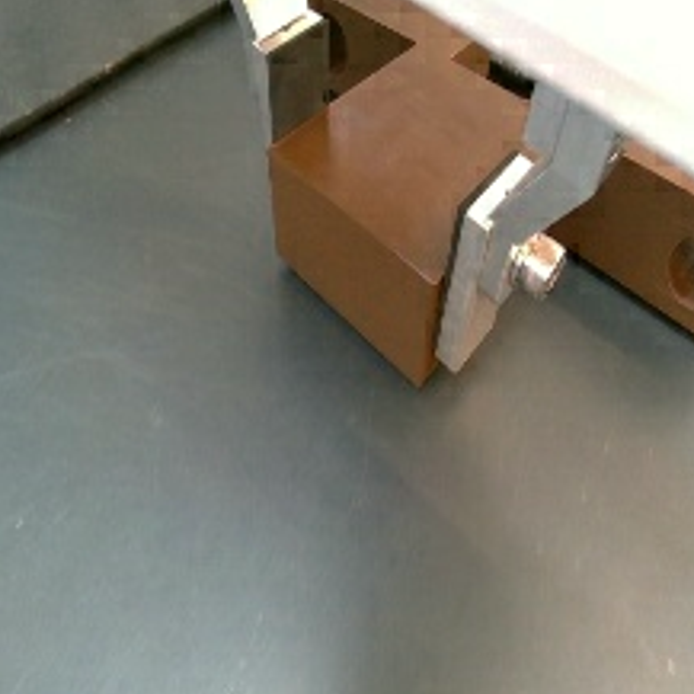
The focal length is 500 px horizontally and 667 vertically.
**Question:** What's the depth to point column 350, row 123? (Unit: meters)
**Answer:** About 0.166 m.

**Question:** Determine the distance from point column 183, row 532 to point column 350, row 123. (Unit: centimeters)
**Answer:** The distance is about 10.8 cm.

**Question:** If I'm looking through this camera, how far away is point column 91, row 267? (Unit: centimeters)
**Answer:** About 16.5 cm from the camera.

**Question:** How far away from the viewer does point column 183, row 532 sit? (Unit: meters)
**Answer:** Approximately 0.119 m.

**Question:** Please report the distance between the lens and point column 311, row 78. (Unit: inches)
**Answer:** The depth is 6.4 in.

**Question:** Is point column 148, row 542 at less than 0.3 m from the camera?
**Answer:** yes

